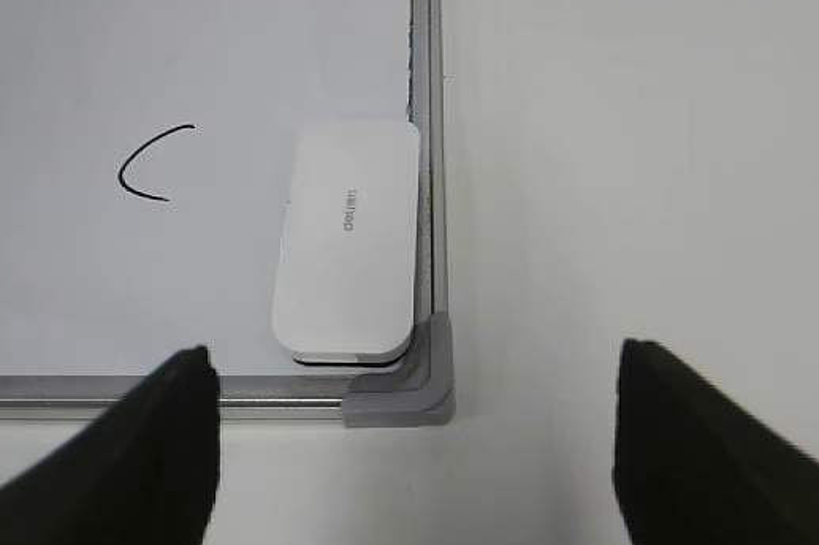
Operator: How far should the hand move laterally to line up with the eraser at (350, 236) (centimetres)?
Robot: Left: 2.5 cm.
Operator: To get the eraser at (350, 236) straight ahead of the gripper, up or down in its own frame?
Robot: Down.
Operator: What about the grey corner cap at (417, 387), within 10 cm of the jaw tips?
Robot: No.
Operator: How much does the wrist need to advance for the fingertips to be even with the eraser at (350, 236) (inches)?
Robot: 8.9 in.
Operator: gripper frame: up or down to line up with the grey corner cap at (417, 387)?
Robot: Down.
